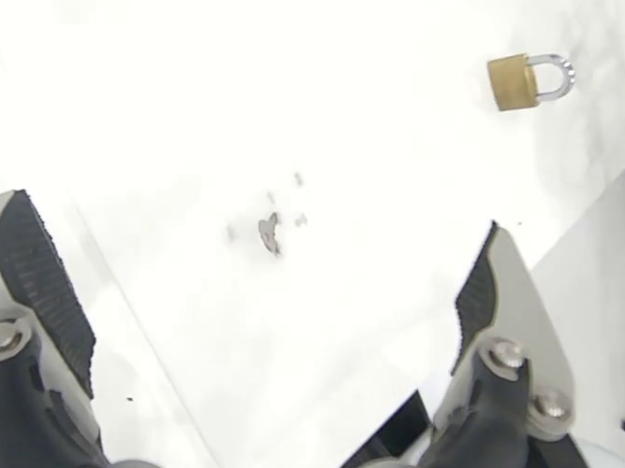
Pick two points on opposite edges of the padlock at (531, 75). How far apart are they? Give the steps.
Physical size ≈ 4.2 cm
Edges: (527, 54), (538, 104)
Size in the image = √((538 - 527)² + (104 - 54)²) = 51 px
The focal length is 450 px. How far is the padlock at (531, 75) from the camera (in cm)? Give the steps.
Distance = focal length · physical size / size in the image = 450 · 4.2 / 51 = 37.1 cm
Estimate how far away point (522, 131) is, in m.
0.406
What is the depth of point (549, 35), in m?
0.418
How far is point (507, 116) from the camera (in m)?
0.391
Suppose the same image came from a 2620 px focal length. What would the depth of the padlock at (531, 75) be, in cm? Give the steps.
Distance = focal length · physical size / size in the image = 2620 · 4.2 / 51 = 215.8 cm
